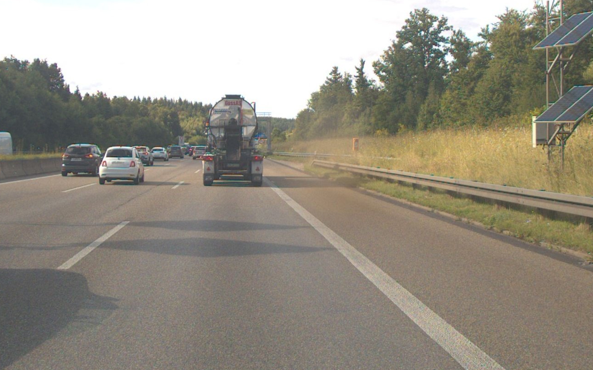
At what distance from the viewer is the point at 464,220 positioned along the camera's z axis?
16.6 meters

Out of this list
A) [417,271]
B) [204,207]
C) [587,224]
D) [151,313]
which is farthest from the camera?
[204,207]

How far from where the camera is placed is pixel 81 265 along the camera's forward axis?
31.2ft

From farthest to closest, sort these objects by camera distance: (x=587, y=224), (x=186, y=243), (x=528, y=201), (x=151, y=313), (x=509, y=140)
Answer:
1. (x=509, y=140)
2. (x=528, y=201)
3. (x=587, y=224)
4. (x=186, y=243)
5. (x=151, y=313)

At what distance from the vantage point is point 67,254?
10539 mm

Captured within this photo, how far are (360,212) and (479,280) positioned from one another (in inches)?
355

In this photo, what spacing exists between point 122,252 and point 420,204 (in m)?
11.5

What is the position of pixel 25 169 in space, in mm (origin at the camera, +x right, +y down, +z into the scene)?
(-14046, -751, 37629)

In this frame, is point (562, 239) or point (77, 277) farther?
point (562, 239)

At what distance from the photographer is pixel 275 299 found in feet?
24.7

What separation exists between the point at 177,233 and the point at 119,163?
16150 millimetres

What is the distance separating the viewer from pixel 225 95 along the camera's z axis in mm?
30072

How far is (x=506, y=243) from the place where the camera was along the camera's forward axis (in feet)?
40.4

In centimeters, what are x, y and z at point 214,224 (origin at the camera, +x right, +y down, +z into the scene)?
(-164, 76, 1474)

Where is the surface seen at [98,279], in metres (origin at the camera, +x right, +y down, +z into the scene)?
(-2.32, 1.06, 8.62)

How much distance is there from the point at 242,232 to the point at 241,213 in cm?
386

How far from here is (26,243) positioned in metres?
11.6

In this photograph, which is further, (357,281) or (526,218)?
(526,218)

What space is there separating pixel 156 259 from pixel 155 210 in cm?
771

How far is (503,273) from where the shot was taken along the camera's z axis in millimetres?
9398

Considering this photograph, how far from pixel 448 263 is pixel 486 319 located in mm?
3348

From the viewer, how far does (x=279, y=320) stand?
665 cm

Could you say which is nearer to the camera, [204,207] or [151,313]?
[151,313]
